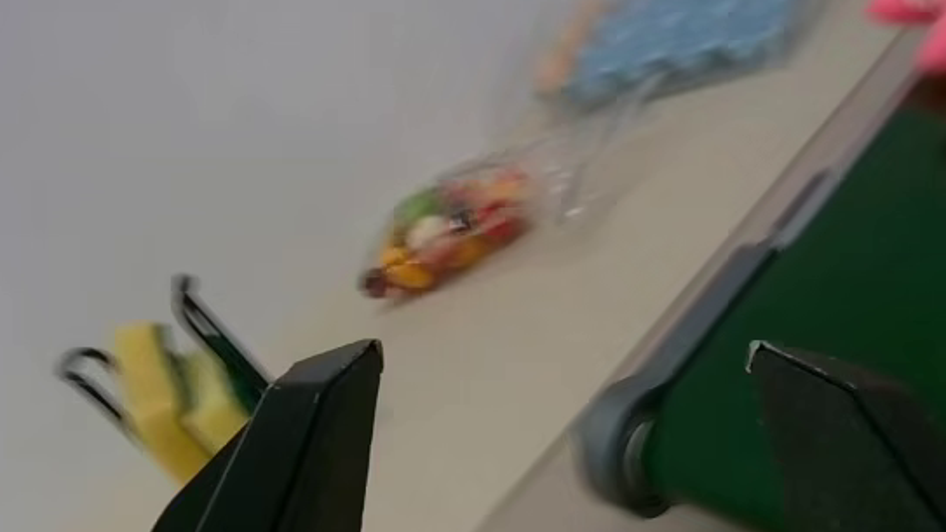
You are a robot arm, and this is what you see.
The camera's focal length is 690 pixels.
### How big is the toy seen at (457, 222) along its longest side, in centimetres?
About 16.0 centimetres.

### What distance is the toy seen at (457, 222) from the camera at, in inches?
About 19.5 inches.

